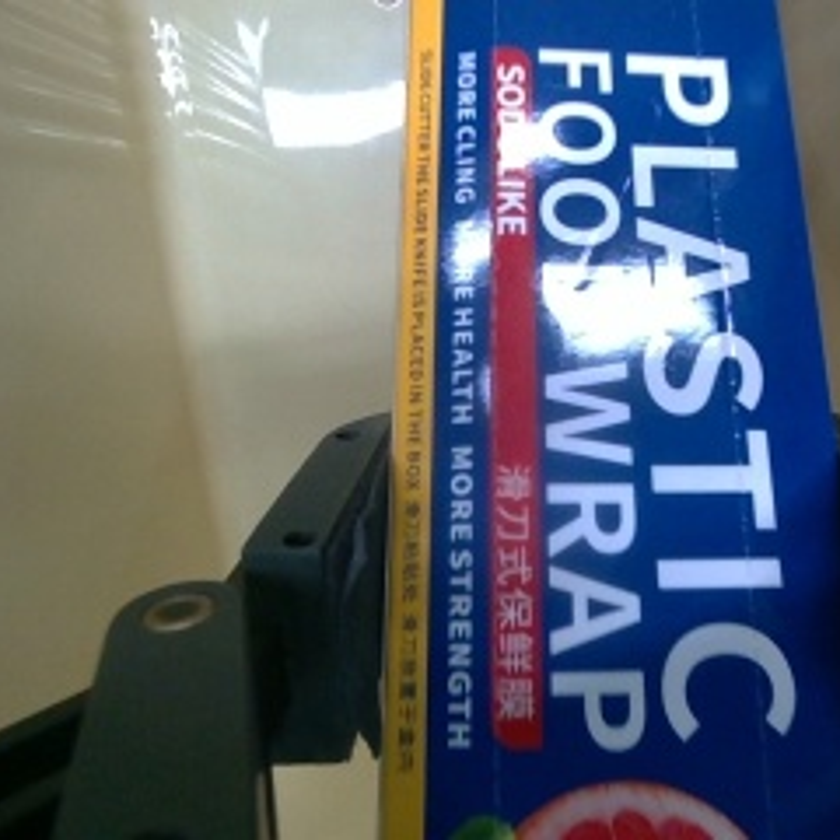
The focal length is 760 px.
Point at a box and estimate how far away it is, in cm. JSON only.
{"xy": [624, 691], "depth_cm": 7.9}
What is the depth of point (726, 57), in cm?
9.6
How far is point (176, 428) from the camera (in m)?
0.209
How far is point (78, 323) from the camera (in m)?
0.164
